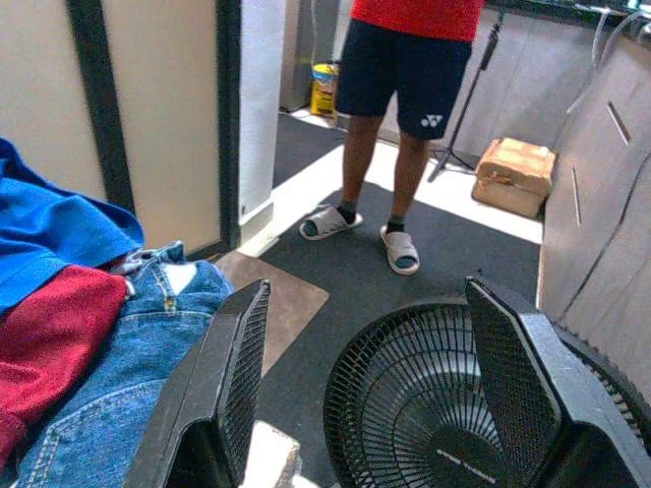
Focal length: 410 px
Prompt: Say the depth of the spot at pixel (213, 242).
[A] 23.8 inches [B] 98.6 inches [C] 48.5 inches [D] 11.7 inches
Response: [C]

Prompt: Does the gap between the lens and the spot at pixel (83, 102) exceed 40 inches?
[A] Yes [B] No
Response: [B]

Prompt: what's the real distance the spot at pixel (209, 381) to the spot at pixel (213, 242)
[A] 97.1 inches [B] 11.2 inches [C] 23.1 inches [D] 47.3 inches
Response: [D]

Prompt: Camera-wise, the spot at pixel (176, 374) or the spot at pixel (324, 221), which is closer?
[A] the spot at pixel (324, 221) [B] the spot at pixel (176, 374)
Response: [B]

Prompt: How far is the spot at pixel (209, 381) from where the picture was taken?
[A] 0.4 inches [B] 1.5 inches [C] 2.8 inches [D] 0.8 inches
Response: [C]

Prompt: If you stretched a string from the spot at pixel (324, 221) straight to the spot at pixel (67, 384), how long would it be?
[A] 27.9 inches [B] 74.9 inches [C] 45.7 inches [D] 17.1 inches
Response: [C]

